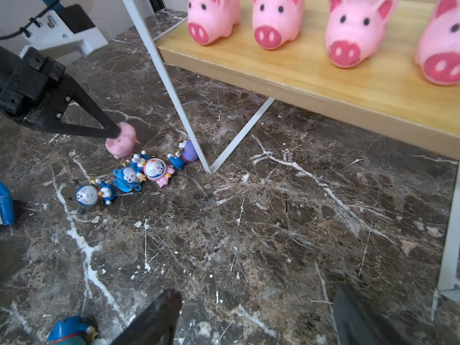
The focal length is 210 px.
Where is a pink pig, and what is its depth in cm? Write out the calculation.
Location: (360, 16)
Opposite edges: (326, 32), (385, 32)
Apparent size = 385 − 326 = 59 px
Physical size ≈ 2.9 cm
Distance from the camera = focal length × physical size ÷ apparent size = 210 × 2.9 ÷ 59 = 10.3 cm
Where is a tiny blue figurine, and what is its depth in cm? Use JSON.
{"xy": [70, 334], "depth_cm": 19.1}
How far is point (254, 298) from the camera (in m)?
0.21
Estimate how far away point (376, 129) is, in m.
0.10
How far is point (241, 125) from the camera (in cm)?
33.7
